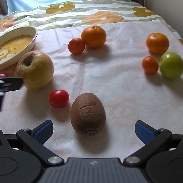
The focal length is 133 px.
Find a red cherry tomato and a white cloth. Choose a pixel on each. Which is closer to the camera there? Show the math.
Red cherry tomato: pixel (58, 98), depth ≈ 20.3 cm
White cloth: pixel (118, 80), depth ≈ 24.7 cm
Compare the depths: 20.3 < 24.7
Closer: red cherry tomato
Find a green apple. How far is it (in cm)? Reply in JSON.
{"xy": [171, 67], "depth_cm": 21.7}
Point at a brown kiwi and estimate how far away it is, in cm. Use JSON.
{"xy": [88, 112], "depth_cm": 17.2}
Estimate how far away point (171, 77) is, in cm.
22.8
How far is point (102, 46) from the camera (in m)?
0.31
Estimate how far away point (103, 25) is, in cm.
38.7
